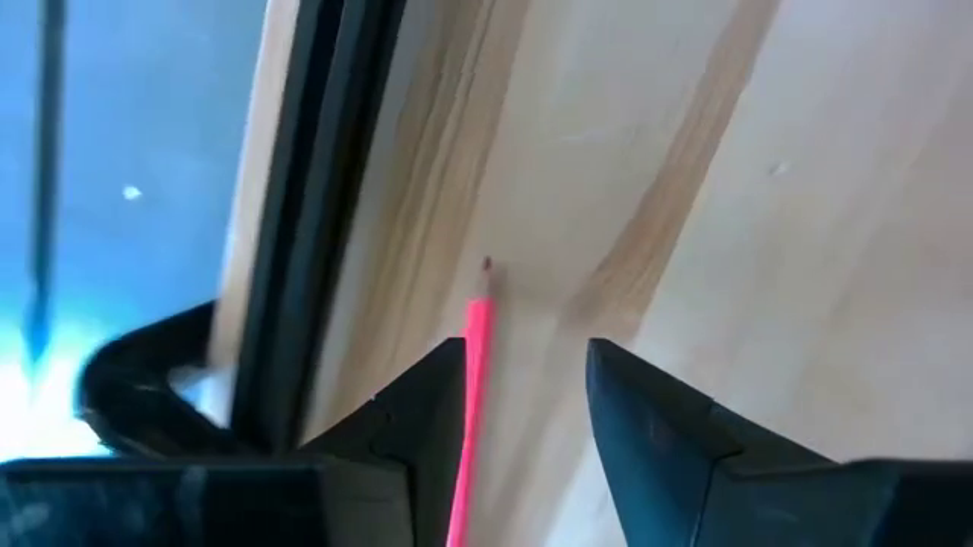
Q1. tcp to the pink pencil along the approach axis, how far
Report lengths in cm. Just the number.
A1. 4.0

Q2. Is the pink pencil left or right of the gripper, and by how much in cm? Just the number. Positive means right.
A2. -1.4

